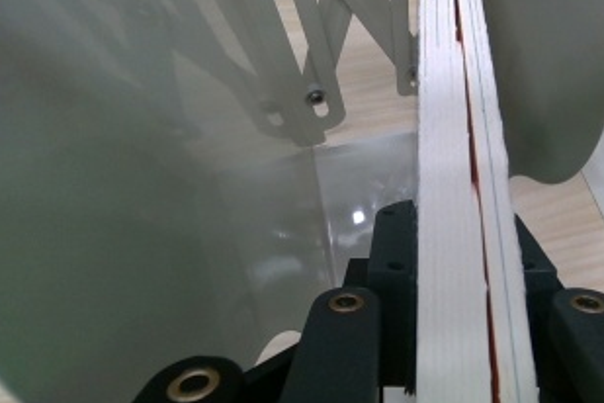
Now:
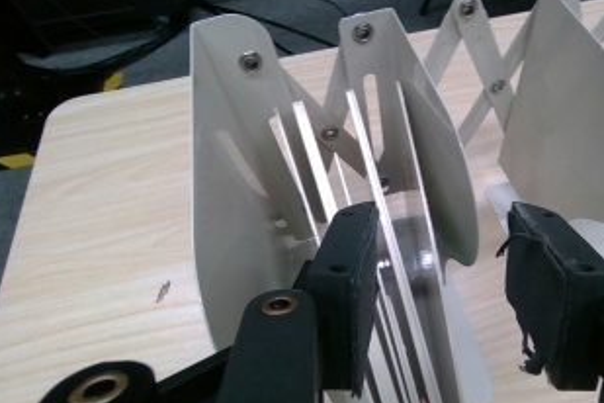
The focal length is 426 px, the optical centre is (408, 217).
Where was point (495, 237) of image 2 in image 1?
hidden
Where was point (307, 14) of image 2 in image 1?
out of view
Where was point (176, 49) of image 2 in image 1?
out of view
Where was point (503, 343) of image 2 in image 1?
hidden
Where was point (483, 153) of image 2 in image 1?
hidden
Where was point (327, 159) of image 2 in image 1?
[341, 22]
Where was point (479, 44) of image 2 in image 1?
out of view
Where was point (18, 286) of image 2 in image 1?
out of view
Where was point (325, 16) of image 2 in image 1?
out of view
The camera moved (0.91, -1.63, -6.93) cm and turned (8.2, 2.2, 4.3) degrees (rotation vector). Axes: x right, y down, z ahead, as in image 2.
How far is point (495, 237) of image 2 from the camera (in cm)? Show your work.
Same point in image 1: hidden, so can't triangulate
Depth ≈ 29.7 cm
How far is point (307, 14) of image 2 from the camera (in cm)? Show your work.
Same point in image 1: out of view, so can't triangulate
Depth ≈ 133.4 cm
